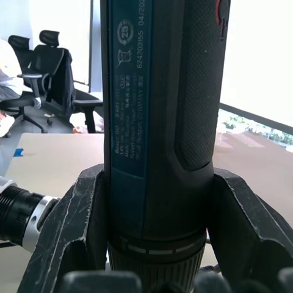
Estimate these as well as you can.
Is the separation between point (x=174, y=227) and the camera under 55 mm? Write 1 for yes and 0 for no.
0
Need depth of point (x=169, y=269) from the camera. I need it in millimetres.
approximately 79 mm
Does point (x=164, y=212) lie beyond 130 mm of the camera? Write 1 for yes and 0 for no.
0
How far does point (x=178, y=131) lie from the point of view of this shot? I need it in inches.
approximately 2.6 in
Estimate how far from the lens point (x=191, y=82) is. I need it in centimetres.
approximately 6.3 cm
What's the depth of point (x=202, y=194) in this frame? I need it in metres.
approximately 0.076 m
